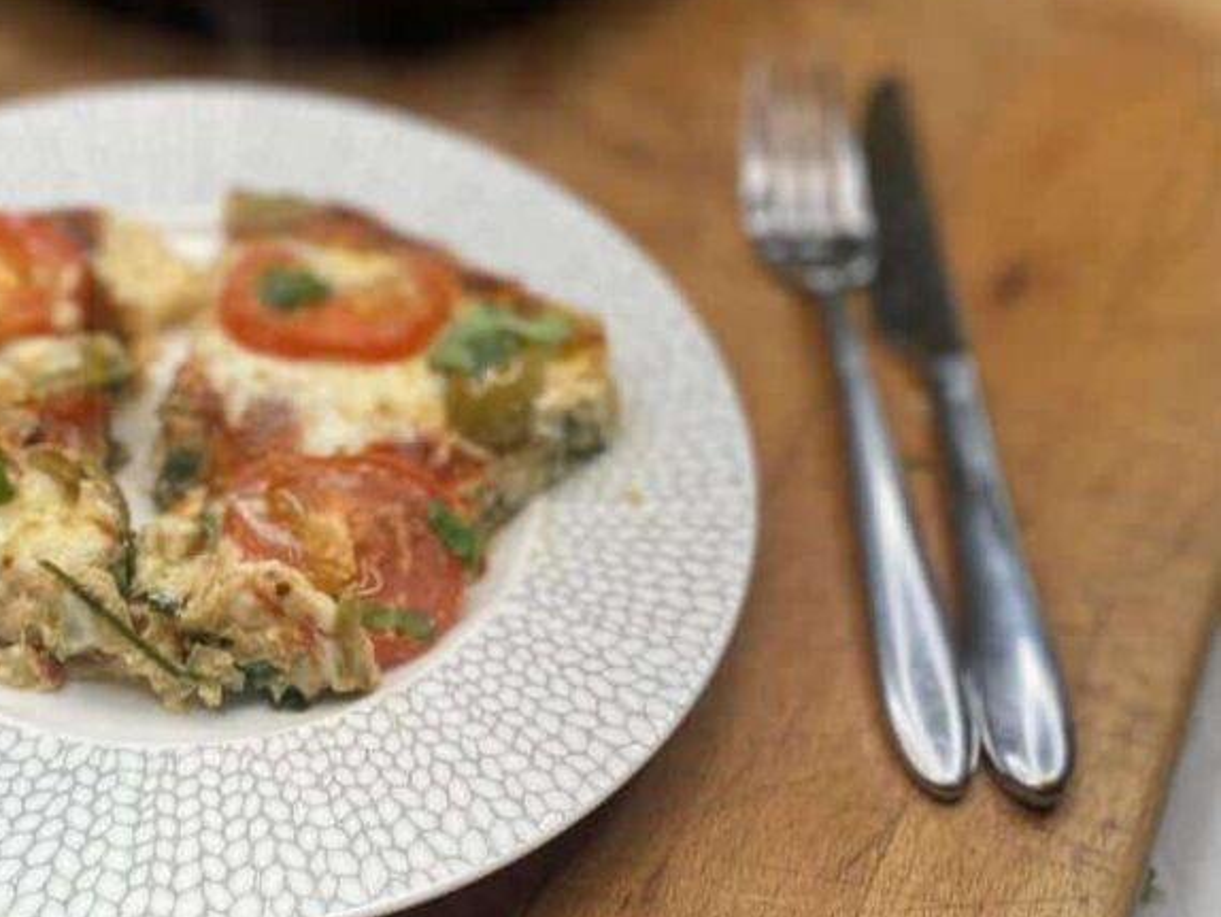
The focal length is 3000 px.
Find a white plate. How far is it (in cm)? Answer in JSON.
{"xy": [109, 756], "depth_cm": 60.0}
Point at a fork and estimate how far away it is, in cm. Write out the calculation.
Pixel: (830, 269)
Opposite edges: (777, 64), (947, 796)
Apparent span = √((947 − 777)² + (796 − 64)²) = 751 px
Physical span ≈ 19.2 cm
Depth = focal length × physical span / apparent span = 3000 × 19.2 / 751 = 76.7 cm
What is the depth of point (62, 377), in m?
0.669
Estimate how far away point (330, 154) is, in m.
0.759
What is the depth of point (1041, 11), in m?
0.907
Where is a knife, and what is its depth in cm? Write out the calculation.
Pixel: (975, 473)
Opposite edges: (877, 88), (1047, 801)
Apparent span = √((1047 − 877)² + (801 − 88)²) = 733 px
Physical span ≈ 16.9 cm
Depth = focal length × physical span / apparent span = 3000 × 16.9 / 733 = 69.2 cm
